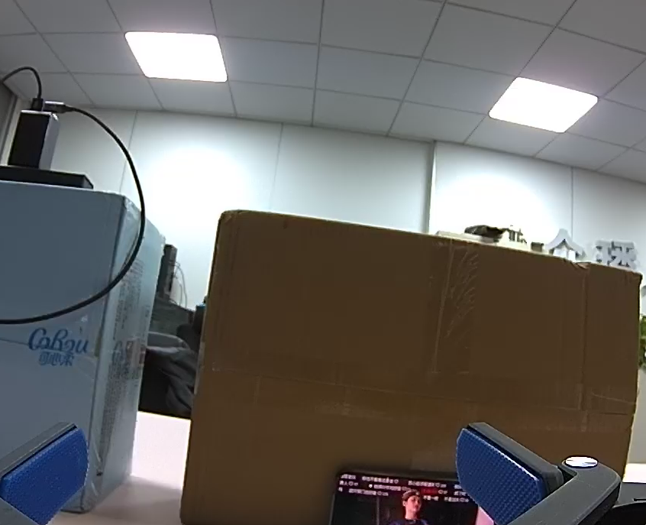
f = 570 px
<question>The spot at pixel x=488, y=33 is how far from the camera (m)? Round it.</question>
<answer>Roughly 2.7 m</answer>
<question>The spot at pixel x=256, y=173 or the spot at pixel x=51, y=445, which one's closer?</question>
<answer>The spot at pixel x=51, y=445</answer>
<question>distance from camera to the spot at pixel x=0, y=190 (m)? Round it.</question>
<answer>Roughly 0.4 m</answer>
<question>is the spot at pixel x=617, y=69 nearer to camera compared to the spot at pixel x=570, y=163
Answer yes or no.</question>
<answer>Yes</answer>
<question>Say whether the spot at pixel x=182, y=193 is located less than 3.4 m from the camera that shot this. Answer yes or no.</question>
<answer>No</answer>
